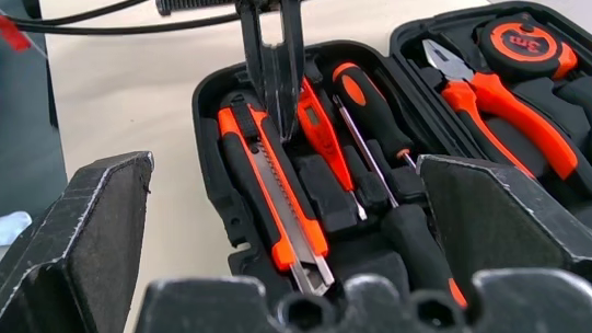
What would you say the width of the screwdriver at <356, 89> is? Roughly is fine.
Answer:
2 centimetres
